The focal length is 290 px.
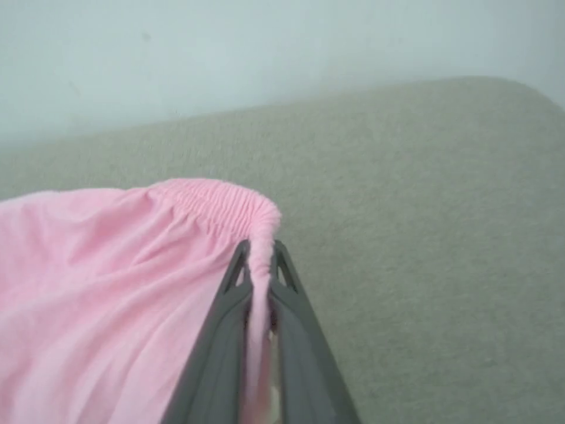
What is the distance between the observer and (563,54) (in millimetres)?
418

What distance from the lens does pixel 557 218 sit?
0.219 m

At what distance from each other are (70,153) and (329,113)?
269mm

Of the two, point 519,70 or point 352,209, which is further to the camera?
point 519,70

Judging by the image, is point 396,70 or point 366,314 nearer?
point 366,314

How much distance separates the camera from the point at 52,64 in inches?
13.30

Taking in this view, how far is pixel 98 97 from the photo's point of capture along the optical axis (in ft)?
1.271

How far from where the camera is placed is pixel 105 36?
1.056 feet

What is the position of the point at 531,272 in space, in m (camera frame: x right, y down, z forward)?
(0.160, 0.039, 0.195)

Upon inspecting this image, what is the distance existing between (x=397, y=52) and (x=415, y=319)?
1.166 ft

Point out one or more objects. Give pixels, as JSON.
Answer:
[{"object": "gathered elastic waistband", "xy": [220, 202]}]

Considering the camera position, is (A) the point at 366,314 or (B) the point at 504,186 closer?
(A) the point at 366,314

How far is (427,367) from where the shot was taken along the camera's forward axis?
164 millimetres

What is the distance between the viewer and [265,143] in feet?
0.885

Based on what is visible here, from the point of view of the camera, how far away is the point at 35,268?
0.523ft

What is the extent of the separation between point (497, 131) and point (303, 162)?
0.596 feet

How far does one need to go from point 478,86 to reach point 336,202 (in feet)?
0.764

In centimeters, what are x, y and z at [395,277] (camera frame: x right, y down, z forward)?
(7.2, 4.2, 19.1)
